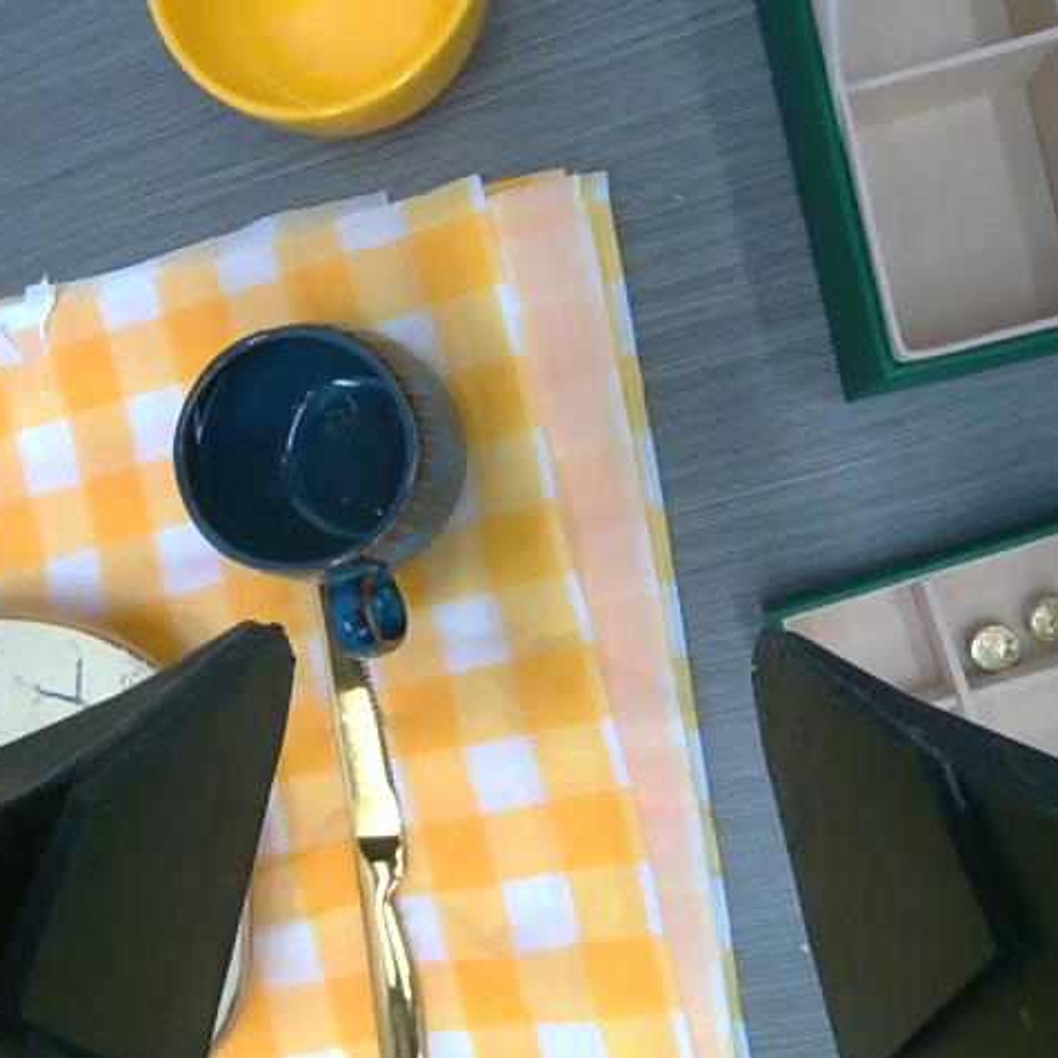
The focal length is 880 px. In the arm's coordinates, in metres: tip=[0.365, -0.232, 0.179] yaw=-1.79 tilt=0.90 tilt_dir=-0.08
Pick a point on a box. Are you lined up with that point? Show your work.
Box: pixel (1023, 167)
Spot straight below the gripper: (601, 594)
Offset right in the image ≈ 0.136 m
Offset up in the image ≈ 0.137 m
Image right, in the arm's axes = (cos(yaw), sin(yaw)) = (cos(-1.79), sin(-1.79)) = (-0.217, -0.976)
Image up, in the arm's axes = (-sin(yaw), cos(yaw)) = (0.976, -0.217)
Move = offset right · image right + offset up · image up = 0.136 · (-0.217, -0.976) + 0.137 · (0.976, -0.217) = (0.104, -0.162) m
Target = tip + move = (0.365, -0.232) + (0.104, -0.162) = (0.469, -0.394) m
Length of the move = √(0.104² + (-0.162)²) = 0.193 m
Lined up (within 0.02 m)? 0.193 ≥ 0.02, so no
